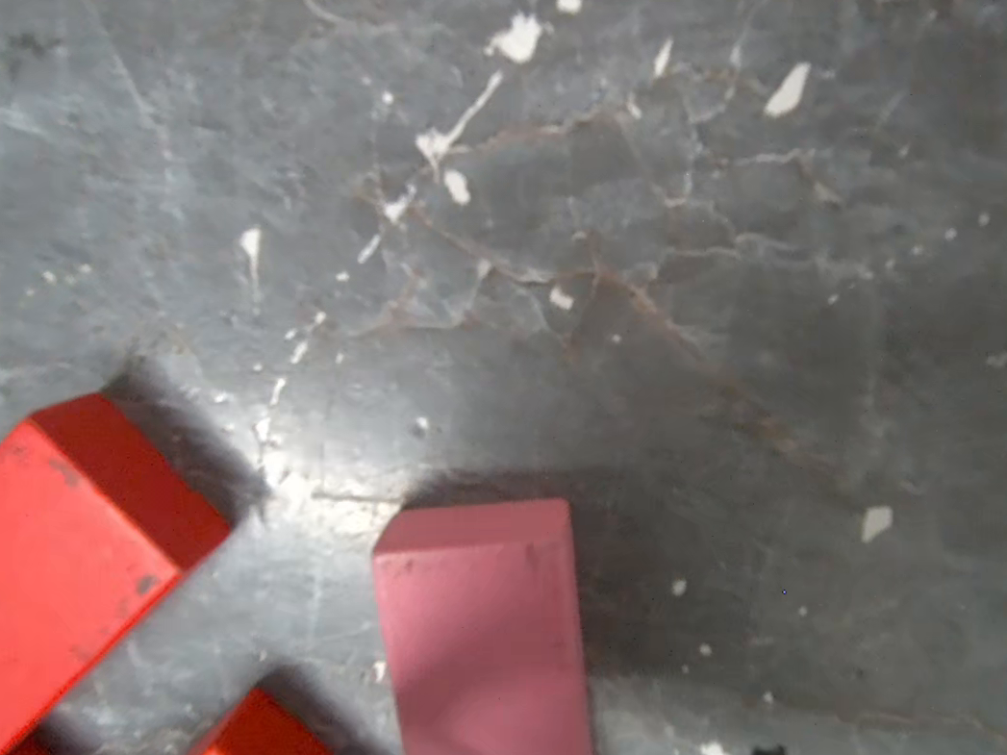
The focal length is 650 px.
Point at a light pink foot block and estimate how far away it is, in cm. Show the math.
Position in the image: (471, 567)
Edges: (398, 715), (586, 697)
Span in pixels = √((586 − 398)² + (715 − 697)²) = 189 px
Actual span ≈ 2.9 cm
Depth = focal length × actual span ÷ span in pixels = 650 × 2.9 ÷ 189 = 10.0 cm
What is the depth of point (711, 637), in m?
0.109
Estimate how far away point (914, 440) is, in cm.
9.9
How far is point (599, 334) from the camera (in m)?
0.098
